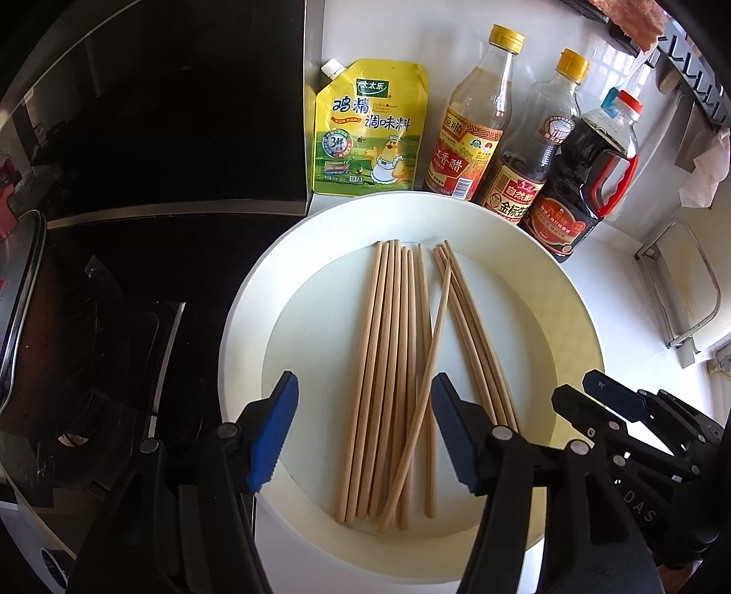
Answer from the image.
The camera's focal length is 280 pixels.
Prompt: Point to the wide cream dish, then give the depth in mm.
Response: (570, 320), 206 mm

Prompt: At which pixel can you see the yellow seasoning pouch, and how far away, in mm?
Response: (365, 133), 276 mm

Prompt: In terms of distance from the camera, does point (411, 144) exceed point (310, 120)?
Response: yes

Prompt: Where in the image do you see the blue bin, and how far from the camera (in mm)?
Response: I don't see a blue bin.

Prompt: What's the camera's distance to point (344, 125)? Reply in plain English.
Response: The camera is 266 mm from point (344, 125).

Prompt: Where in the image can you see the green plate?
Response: This image doesn't seem to have a green plate in it.

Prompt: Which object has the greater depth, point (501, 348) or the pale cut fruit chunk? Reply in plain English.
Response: I don't see the pale cut fruit chunk anywhere in the frame.

